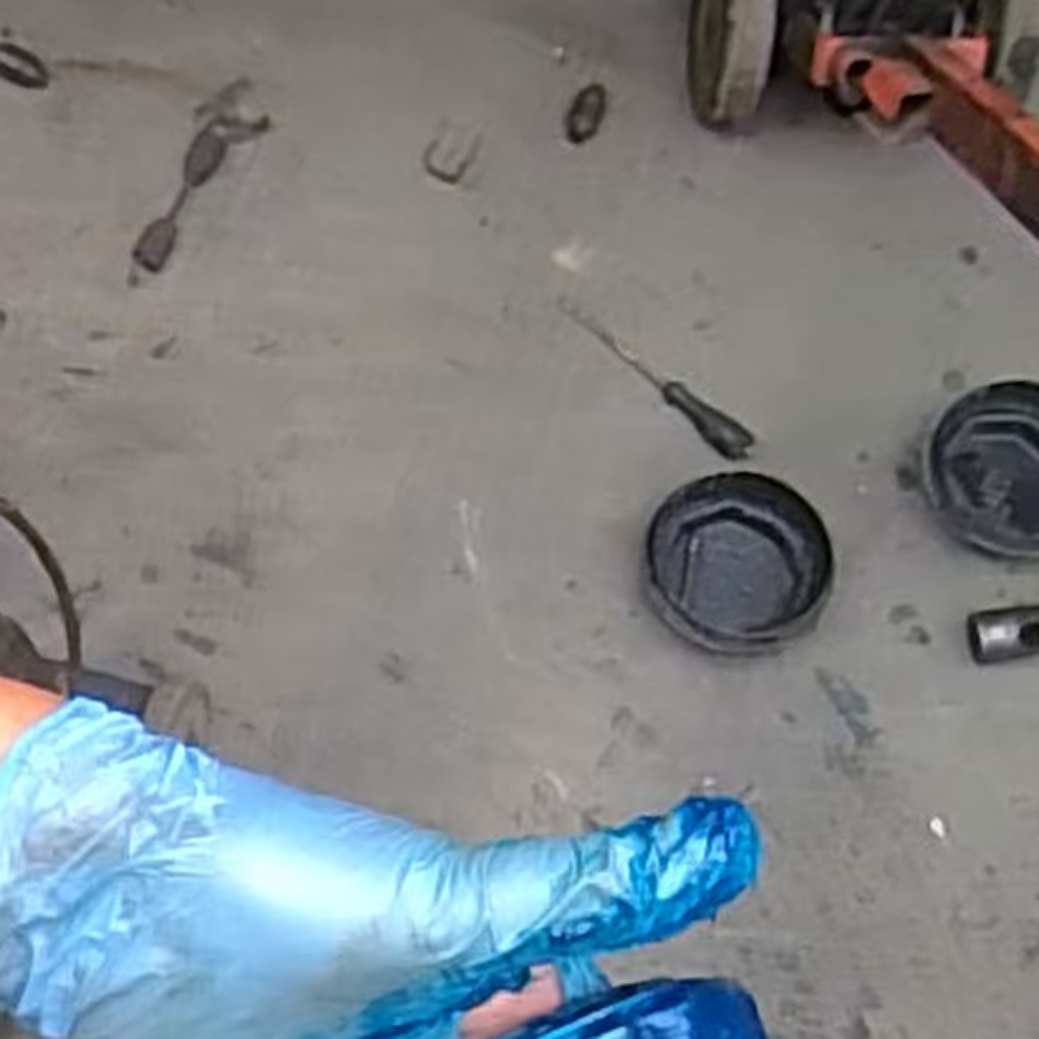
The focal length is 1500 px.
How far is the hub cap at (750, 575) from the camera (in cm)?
135.6
